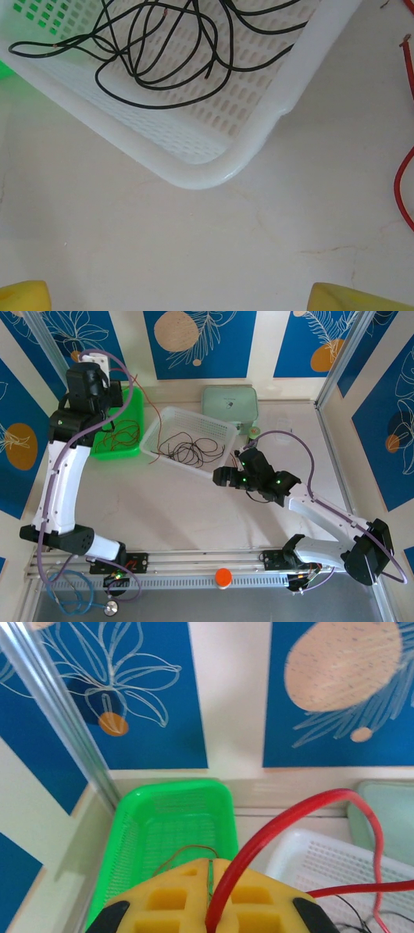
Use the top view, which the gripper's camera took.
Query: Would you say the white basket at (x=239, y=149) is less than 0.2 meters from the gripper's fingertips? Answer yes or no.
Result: yes
